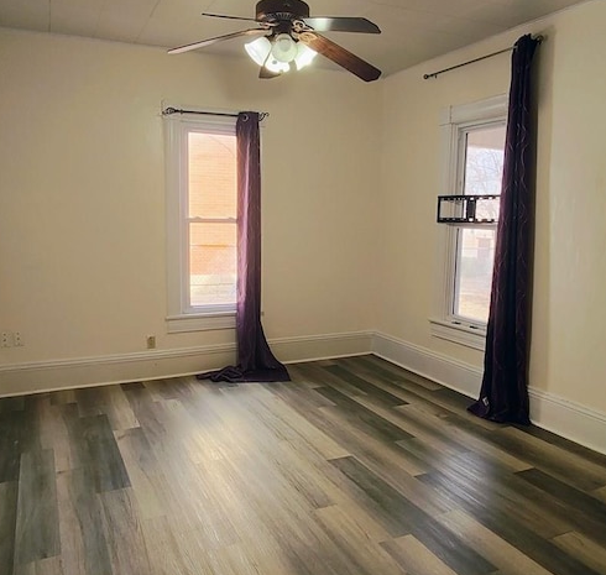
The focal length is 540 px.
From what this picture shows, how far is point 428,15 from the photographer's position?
343 centimetres

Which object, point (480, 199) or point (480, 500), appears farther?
point (480, 199)

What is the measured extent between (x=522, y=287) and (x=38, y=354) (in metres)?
3.56

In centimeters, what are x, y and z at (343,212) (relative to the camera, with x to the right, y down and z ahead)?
(38, -72, 511)

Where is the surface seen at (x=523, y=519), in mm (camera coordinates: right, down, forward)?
(1031, 1085, 2521)

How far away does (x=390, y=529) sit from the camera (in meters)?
2.44

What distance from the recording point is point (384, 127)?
514 cm

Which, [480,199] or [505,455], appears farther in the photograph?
[480,199]

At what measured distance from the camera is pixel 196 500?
2.68 meters

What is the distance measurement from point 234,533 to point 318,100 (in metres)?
3.73

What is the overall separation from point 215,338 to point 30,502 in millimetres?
2252

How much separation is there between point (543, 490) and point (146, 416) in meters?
2.51

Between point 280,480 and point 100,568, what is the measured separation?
99 centimetres

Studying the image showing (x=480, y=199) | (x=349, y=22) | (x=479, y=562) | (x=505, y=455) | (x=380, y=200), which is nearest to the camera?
(x=479, y=562)

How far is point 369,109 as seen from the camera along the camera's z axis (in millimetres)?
5092

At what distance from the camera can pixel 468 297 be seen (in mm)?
4391

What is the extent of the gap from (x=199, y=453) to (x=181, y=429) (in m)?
0.39

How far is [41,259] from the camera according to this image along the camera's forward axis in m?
4.08

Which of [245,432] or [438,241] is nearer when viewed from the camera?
[245,432]

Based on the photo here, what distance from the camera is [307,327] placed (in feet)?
16.8

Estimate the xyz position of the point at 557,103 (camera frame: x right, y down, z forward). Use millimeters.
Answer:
(1616, -1171, 3399)

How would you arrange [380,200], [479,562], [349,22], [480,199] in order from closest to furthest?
[479,562] → [349,22] → [480,199] → [380,200]

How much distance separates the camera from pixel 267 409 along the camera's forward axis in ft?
12.7
